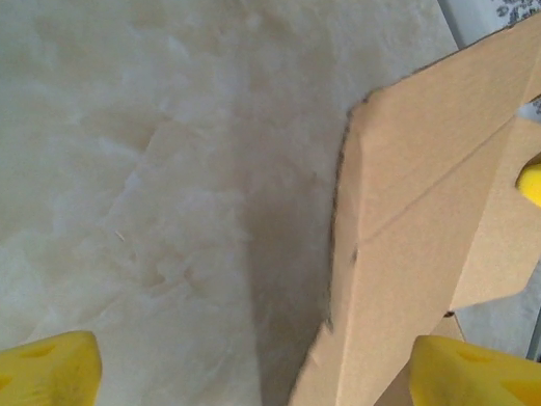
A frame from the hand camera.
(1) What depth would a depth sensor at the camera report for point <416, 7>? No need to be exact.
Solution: The picture puts point <416, 7> at a depth of 51 cm.
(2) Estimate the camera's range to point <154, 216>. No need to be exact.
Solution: The distance from the camera to point <154, 216> is 23 cm.
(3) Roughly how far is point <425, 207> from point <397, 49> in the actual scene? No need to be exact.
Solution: Point <425, 207> and point <397, 49> sit about 35 cm from each other.
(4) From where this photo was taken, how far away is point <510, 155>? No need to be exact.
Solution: Along the camera's viewing axis, point <510, 155> is 22 cm out.
